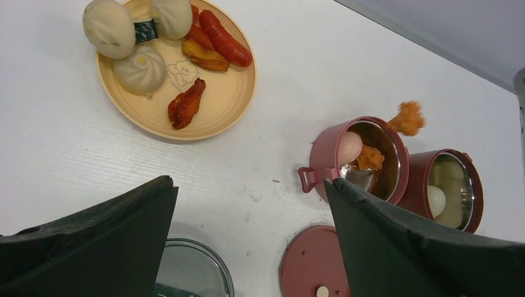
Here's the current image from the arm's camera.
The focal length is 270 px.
> In OpenGL-style texture coordinates with v = 0 at the bottom of the image, which has the greater v, the red sausage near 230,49 or the whitish egg near 350,145?
The red sausage
> Nudge the red sausage a little rightward in the picture: are the whitish egg near 350,145 and the red sausage then closer together or further apart?
Closer together
> Is it accurate to tell a viewer of this photo that the whitish egg near 350,145 sits on the left side of the red sausage?
No
